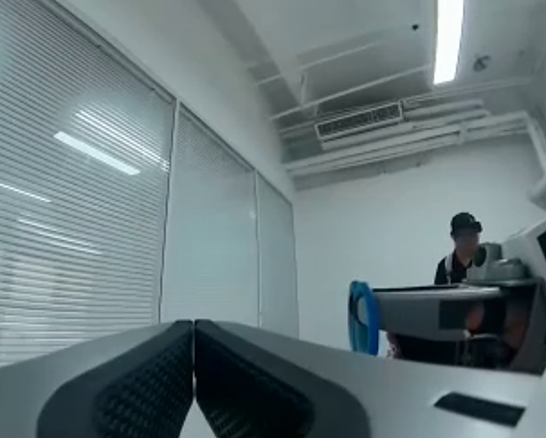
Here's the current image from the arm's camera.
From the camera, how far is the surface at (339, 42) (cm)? Somewhere near 229.1 centimeters.
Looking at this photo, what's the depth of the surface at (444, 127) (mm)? I'd say 2653 millimeters.
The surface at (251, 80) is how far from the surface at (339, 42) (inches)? I get 36.7 inches.
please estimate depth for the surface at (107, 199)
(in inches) 34.9 inches or so.
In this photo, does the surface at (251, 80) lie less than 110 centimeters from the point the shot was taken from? no
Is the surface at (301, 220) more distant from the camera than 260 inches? no
